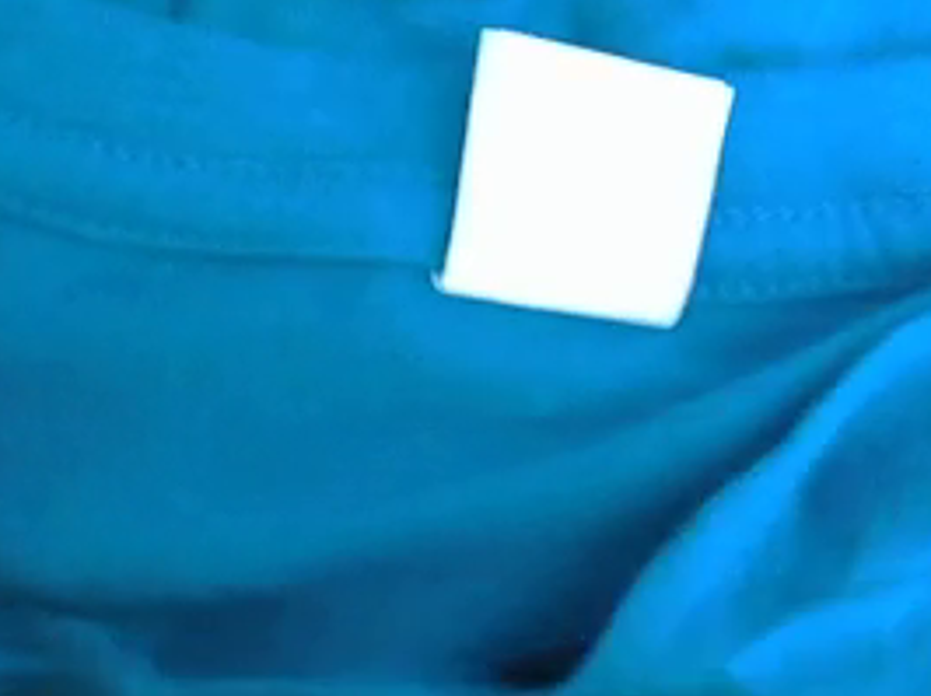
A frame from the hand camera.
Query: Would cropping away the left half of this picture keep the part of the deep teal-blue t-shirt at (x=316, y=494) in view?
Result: no
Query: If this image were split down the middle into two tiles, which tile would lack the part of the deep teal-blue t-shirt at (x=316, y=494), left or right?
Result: right
